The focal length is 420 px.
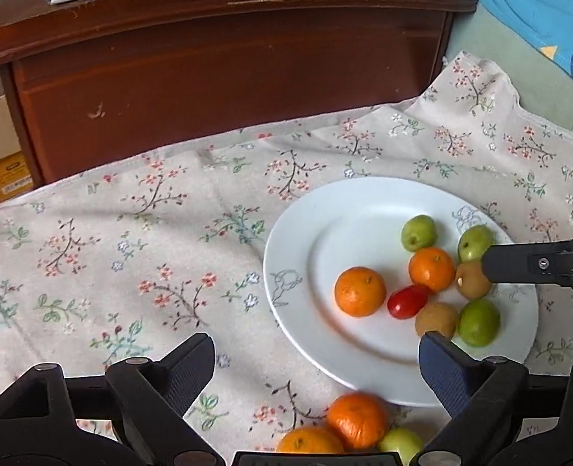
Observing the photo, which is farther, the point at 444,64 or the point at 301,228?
the point at 444,64

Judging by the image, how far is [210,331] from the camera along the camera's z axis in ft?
0.84

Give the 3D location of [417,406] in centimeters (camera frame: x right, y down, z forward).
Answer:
(7.3, 9.8, 21.2)

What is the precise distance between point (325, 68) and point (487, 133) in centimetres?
19.7

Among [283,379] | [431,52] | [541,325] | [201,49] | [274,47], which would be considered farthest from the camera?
[431,52]

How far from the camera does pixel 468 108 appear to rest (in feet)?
1.41

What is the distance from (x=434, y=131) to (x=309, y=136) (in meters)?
0.14

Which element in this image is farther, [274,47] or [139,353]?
[274,47]

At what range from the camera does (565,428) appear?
57 millimetres

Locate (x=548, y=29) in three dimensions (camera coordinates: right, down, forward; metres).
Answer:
(0.248, -0.199, 0.310)

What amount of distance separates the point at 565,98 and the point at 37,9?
459 mm

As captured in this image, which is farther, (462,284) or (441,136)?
(441,136)

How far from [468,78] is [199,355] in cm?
39.4

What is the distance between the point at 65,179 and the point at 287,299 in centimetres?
22.8

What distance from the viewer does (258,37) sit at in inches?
12.94

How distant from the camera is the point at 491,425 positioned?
0.217 ft

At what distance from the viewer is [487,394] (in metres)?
0.08

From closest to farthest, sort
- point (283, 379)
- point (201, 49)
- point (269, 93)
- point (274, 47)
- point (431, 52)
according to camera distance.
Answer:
1. point (283, 379)
2. point (201, 49)
3. point (274, 47)
4. point (269, 93)
5. point (431, 52)

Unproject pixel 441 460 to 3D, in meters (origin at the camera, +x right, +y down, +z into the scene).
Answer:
(0.024, 0.037, 0.057)

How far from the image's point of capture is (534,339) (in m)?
0.26

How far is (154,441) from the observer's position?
0.210 feet

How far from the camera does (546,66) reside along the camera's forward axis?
328 mm

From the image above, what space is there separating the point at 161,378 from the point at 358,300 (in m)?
0.17
